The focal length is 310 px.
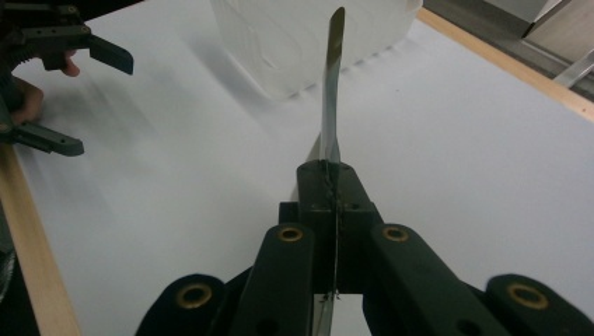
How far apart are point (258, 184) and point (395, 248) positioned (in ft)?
0.76

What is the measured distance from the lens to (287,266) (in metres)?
0.06

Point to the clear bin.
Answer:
(308, 34)

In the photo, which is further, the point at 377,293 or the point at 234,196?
the point at 234,196

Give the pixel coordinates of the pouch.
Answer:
(332,98)

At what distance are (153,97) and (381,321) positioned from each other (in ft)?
1.16

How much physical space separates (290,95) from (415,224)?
186 mm

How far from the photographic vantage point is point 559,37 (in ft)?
4.67

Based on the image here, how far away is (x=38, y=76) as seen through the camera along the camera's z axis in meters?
0.36

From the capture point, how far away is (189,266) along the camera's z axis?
25.1 centimetres

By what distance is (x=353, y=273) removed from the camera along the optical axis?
81 mm

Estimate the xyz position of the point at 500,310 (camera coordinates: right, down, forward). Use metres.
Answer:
(0.037, 0.026, 0.055)

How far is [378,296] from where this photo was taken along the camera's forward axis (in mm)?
68

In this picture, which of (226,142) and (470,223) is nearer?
(470,223)

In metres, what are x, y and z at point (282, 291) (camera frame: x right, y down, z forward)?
(-0.003, 0.023, 0.055)

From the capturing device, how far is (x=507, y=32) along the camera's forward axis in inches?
56.92

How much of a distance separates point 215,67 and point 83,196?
200 mm

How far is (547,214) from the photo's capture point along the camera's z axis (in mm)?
275

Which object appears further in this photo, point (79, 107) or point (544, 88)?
point (544, 88)
